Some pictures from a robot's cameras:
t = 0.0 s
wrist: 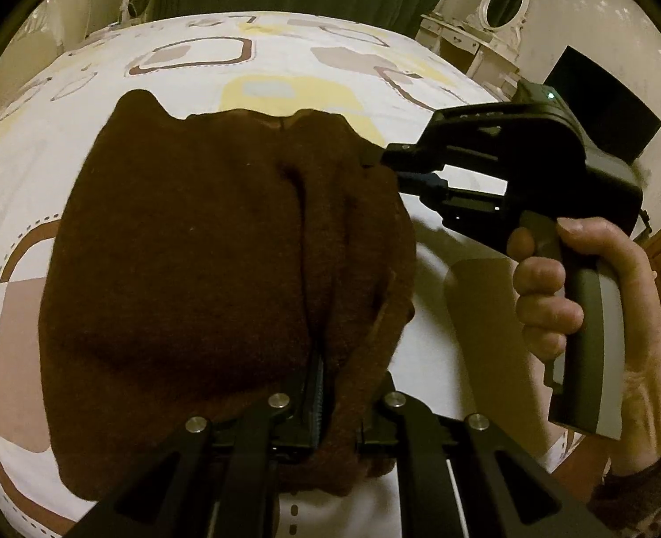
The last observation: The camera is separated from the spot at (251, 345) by 0.096 m.
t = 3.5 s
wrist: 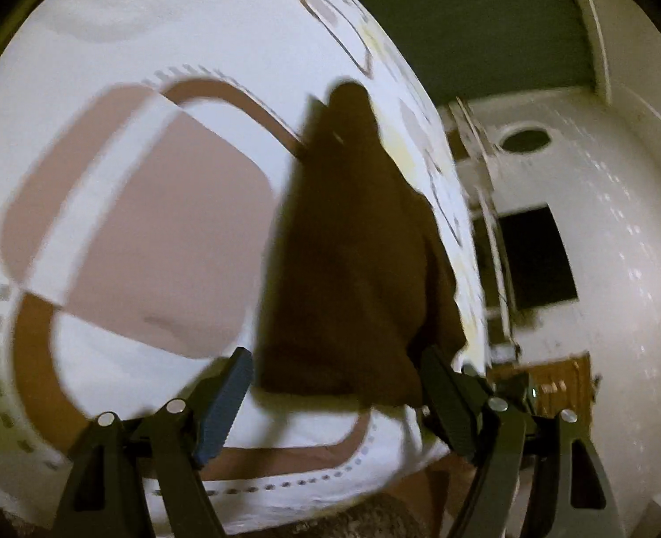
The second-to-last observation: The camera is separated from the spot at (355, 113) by 0.299 m.
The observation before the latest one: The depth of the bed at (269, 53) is 0.389 m.
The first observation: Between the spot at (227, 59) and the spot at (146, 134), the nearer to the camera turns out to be the spot at (146, 134).
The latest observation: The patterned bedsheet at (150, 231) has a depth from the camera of 0.097 m.
